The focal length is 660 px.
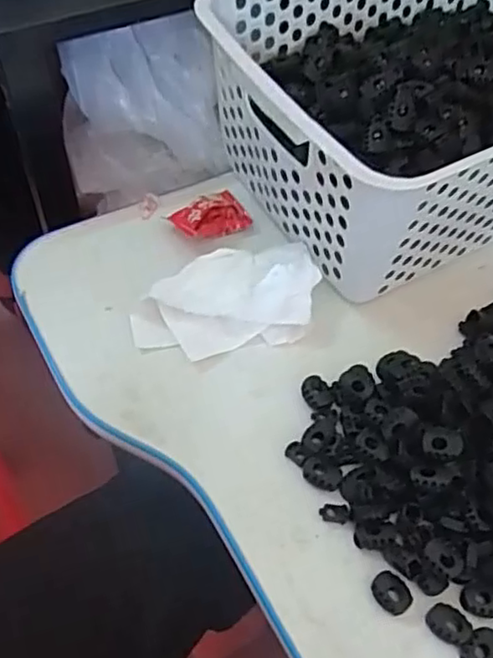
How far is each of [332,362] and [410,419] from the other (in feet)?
0.25

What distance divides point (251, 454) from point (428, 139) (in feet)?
0.71

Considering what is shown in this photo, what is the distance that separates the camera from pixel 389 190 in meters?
0.35

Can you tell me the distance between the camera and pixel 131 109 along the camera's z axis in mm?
501

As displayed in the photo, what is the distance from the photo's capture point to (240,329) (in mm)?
419

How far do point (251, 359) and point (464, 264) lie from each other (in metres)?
0.17

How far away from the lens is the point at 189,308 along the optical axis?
16.58 inches

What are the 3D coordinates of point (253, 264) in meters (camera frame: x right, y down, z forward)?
(0.005, -0.038, 0.433)

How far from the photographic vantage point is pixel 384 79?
433 mm

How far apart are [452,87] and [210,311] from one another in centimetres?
21.2

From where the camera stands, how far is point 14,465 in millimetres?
1161

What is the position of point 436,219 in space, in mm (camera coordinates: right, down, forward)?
(112, -60, 398)

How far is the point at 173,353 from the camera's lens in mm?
412

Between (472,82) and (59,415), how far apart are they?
3.072 ft

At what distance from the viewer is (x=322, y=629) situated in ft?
1.02

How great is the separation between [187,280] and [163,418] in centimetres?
9.8

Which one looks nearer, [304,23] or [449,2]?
[304,23]

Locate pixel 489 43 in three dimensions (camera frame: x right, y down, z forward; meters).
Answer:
(0.188, -0.214, 0.541)

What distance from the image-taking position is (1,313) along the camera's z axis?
4.592 feet
